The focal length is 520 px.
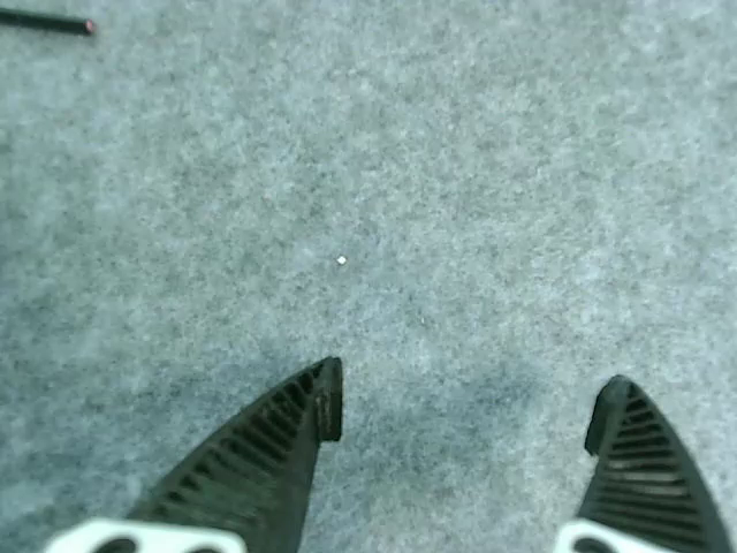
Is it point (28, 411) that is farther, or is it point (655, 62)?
point (655, 62)

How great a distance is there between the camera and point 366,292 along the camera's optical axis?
13.8 centimetres

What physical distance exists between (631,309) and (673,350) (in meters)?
0.015

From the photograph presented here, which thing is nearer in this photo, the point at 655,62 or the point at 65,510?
the point at 65,510

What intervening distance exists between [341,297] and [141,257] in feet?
0.174

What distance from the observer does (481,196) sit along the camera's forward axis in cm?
14.3

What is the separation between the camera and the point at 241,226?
138 millimetres

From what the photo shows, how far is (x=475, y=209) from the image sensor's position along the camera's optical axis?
0.142 metres

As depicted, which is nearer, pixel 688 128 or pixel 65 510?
pixel 65 510

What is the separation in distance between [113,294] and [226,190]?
39 mm

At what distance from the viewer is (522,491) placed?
131 millimetres

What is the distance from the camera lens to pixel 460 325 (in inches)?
5.41

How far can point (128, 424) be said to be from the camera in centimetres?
13.0

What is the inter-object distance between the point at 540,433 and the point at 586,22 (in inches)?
4.59

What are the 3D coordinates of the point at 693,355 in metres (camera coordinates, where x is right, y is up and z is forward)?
(0.083, -0.021, 0.139)

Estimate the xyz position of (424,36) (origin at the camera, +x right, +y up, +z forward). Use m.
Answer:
(0.012, 0.068, 0.147)

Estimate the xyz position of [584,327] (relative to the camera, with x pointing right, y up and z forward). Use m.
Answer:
(0.054, -0.013, 0.139)

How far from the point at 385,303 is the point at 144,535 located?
0.259 ft

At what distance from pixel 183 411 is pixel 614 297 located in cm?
11.7

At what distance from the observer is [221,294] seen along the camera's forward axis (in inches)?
5.34

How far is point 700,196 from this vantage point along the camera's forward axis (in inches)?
5.75
